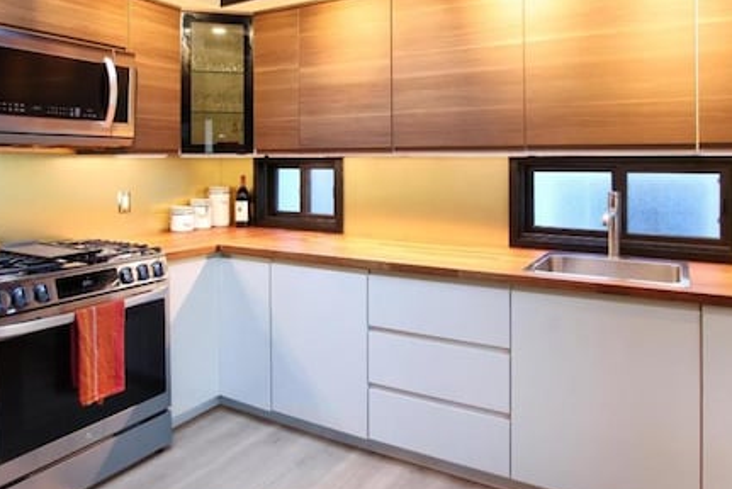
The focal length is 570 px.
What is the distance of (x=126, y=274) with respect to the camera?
7.70ft

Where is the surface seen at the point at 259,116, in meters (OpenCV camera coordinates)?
(-0.59, -0.70, 3.12)

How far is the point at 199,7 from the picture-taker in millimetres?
3007

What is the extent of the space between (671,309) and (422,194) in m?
1.39

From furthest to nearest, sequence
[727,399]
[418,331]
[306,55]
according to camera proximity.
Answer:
[306,55] > [418,331] > [727,399]

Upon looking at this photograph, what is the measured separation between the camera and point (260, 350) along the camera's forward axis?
2.83 metres

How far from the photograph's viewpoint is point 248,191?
3.60 metres

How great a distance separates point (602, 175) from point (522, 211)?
39 cm

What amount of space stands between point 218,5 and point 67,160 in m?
1.17

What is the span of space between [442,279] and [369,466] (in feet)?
2.89

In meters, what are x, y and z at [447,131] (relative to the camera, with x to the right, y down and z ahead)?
(0.36, -0.51, 2.54)

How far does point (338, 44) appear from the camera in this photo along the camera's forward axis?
9.22 feet

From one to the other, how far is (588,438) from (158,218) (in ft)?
8.13

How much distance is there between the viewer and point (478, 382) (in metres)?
2.26

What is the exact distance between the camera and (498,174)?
108 inches

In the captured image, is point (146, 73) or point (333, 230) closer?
point (146, 73)

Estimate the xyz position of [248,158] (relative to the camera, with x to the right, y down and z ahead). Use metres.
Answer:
(-0.73, -0.54, 3.57)

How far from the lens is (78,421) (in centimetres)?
223

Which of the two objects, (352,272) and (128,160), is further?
(128,160)

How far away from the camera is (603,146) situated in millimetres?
2198

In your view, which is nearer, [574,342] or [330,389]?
[574,342]

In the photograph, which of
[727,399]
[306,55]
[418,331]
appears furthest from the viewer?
[306,55]

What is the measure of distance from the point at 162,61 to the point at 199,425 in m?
1.82
